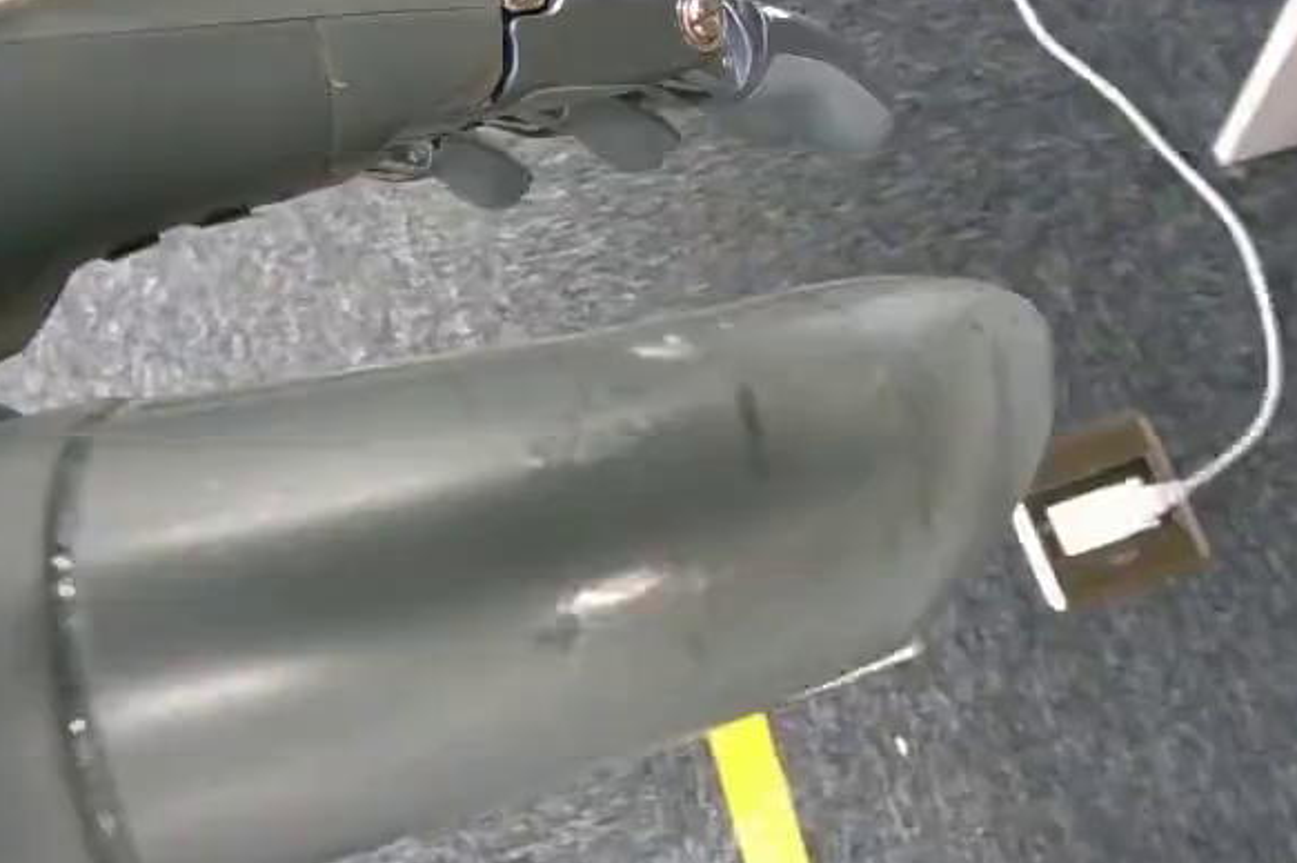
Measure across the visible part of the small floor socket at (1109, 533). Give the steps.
Real span ≈ 12.1 cm
Edges: (1076, 433), (1129, 593)
Span in the image = √((1129 − 1076)² + (593 − 433)²) = 169 px
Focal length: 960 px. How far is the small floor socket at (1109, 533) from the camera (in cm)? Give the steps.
Depth = focal length × real span / span in the image = 960 × 12.1 / 169 = 68.7 cm
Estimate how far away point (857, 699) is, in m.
0.69
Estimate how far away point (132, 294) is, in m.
0.85
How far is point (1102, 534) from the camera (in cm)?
69.4
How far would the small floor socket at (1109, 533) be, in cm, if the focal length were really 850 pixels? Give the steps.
Depth = focal length × real span / span in the image = 850 × 12.1 / 169 = 60.9 cm
